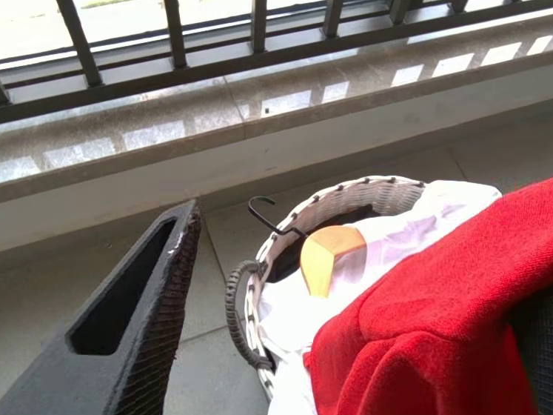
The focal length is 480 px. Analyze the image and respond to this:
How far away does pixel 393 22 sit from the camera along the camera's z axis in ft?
3.07

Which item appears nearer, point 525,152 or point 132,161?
point 132,161

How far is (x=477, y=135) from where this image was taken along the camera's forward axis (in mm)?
1223

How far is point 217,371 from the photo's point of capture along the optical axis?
90.6 cm

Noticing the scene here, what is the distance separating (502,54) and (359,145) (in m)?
0.35

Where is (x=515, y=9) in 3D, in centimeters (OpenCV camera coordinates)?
(50.6, -41.7, 100.6)

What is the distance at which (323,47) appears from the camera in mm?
898

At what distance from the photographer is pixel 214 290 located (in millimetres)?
989

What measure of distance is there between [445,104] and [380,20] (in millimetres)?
240

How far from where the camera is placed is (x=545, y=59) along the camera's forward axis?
103.9cm

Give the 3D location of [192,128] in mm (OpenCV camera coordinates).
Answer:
(-142, -133, 843)

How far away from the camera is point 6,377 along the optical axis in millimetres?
861

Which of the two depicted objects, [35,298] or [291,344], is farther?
[35,298]

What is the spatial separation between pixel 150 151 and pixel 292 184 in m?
0.36

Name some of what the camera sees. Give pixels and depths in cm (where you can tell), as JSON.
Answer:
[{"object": "laundry basket", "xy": [346, 193], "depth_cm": 70.7}, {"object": "wooden hanger", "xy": [327, 253]}]

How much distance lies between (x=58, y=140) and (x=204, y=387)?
506mm

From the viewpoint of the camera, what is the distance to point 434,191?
68.2cm
